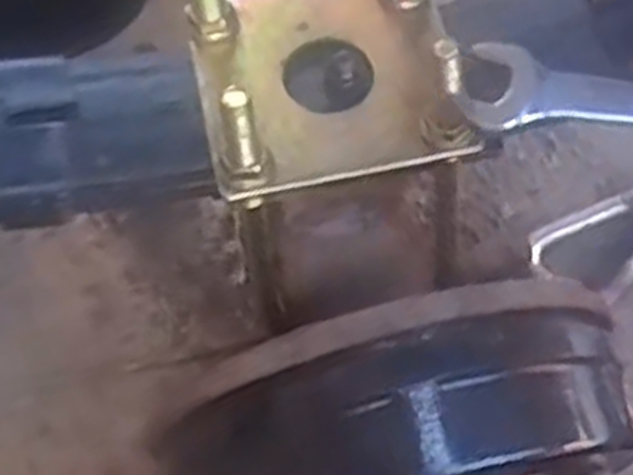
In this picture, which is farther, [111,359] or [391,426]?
[111,359]

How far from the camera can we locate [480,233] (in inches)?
27.55

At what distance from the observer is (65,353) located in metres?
0.674

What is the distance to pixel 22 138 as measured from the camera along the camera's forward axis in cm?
32.4

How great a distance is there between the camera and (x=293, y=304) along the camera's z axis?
1.348 feet

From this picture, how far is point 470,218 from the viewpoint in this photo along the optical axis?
70.0 centimetres

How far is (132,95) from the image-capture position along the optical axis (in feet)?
1.112

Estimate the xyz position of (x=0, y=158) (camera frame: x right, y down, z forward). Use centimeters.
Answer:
(-9.5, -2.4, 32.0)

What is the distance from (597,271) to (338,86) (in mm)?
420

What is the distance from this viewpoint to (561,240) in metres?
0.709

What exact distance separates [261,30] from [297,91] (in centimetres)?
2.5

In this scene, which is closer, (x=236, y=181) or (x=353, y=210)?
(x=236, y=181)

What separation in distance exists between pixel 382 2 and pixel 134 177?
0.104 metres

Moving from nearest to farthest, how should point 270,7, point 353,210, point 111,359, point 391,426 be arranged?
point 391,426 → point 270,7 → point 353,210 → point 111,359

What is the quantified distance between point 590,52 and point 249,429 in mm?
166

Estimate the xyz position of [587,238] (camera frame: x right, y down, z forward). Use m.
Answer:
(0.185, 0.000, 0.708)

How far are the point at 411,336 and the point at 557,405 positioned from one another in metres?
0.065

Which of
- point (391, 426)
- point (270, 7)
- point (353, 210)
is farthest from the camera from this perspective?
point (353, 210)

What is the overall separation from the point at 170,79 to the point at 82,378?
365 millimetres

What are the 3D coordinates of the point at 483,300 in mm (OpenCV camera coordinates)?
(53, 19, 331)

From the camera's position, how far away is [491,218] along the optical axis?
0.698 m

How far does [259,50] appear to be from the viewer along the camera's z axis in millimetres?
346
